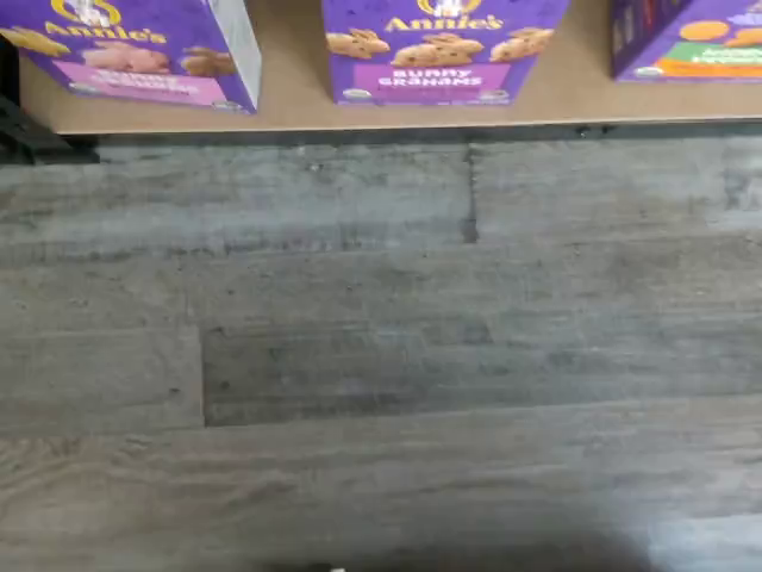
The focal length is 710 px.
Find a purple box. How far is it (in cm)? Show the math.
Pixel: (426, 53)
Edges: (331, 52), (539, 52)
Size in the image = 539 - 331 = 208 px
Real size ~ 13.3 cm
Distance = focal length * real size / size in the image = 710 * 13.3 / 208 = 45.4 cm
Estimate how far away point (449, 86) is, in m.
0.515
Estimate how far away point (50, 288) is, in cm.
60.7
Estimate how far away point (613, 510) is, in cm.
60.7
